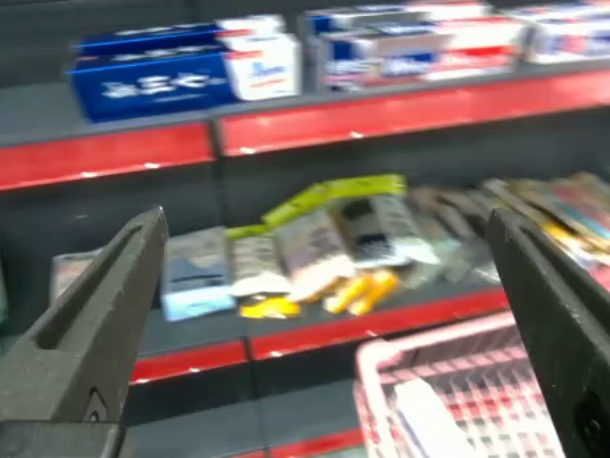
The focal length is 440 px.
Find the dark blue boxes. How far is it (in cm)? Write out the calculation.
Location: (187, 77)
Edge pixels: (72, 81), (300, 55)
Apparent size = sqrt((300 - 72)**2 + (81 - 55)**2) = 229 px
Real size ~ 22.6 cm
Distance from the camera = focal length * real size / apparent size = 440 * 22.6 / 229 = 43.4 cm
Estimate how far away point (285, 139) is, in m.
0.466
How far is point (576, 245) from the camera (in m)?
0.836
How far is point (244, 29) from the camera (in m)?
0.489
